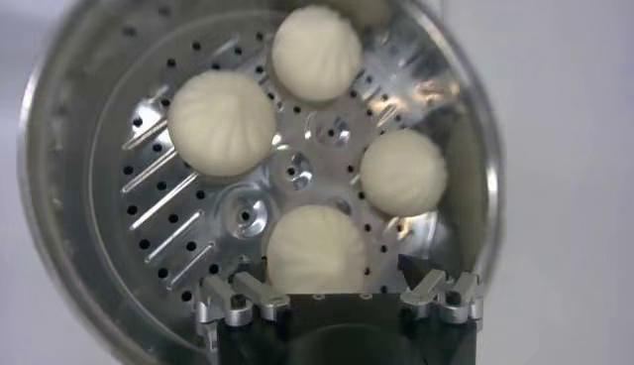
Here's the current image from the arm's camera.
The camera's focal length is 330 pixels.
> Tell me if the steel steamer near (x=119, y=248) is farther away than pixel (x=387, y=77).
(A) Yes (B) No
(B)
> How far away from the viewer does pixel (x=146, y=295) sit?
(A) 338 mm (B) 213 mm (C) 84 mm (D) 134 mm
(B)
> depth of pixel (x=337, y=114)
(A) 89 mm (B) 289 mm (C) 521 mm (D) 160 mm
(B)
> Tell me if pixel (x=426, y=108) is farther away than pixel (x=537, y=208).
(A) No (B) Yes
(A)
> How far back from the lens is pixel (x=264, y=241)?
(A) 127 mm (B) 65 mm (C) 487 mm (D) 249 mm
(D)
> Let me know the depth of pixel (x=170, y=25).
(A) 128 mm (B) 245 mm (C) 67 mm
(B)
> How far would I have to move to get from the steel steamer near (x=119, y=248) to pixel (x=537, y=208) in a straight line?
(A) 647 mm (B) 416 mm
(B)
